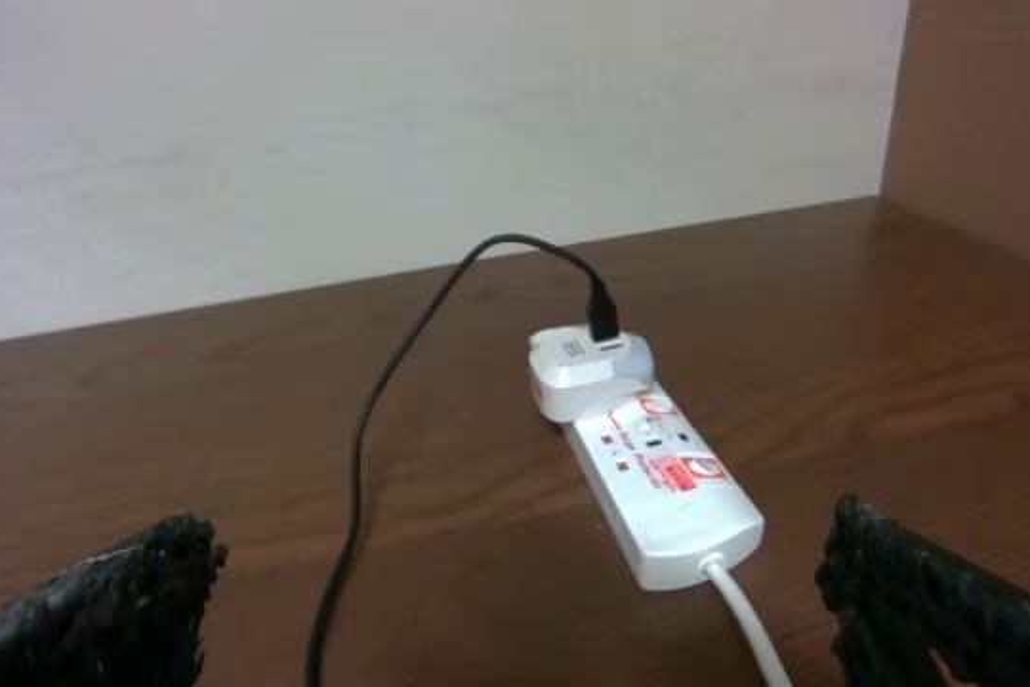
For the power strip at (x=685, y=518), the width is 6.4 cm.
